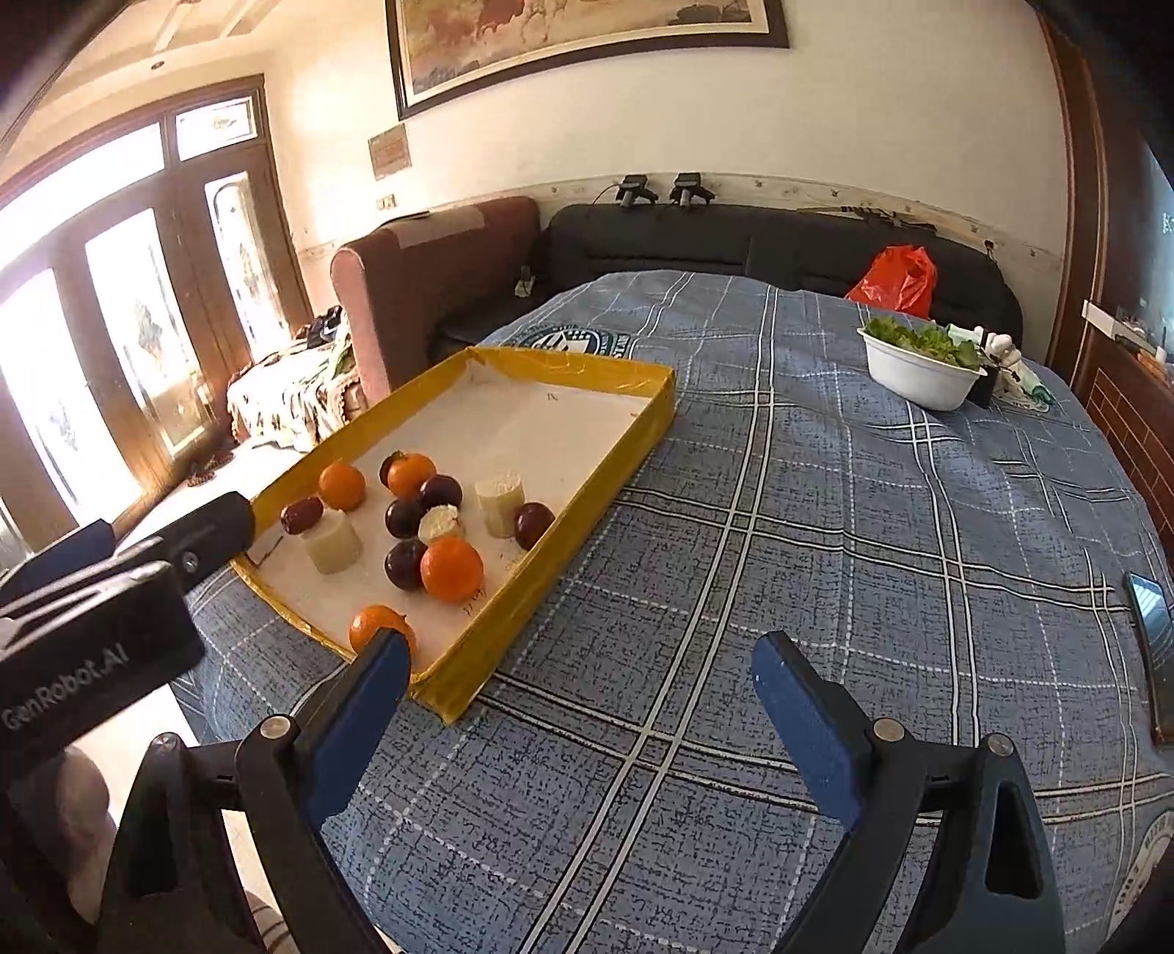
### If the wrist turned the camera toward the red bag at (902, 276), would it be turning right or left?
right

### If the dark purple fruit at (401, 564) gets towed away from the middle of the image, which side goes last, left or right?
right

